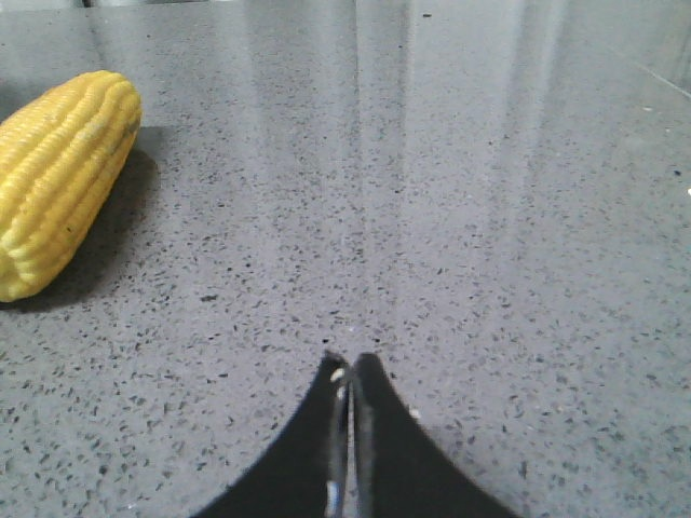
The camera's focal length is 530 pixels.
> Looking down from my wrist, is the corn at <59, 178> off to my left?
yep
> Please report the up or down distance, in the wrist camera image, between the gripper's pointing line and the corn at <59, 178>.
In the wrist camera image, the vertical offset of the corn at <59, 178> from the gripper's pointing line is 1.0 inches up.
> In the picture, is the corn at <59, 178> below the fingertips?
Nope.
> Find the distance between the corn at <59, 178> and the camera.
Seen from the camera, the corn at <59, 178> lies at a depth of 7.9 inches.
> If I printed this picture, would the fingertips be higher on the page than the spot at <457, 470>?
Yep.
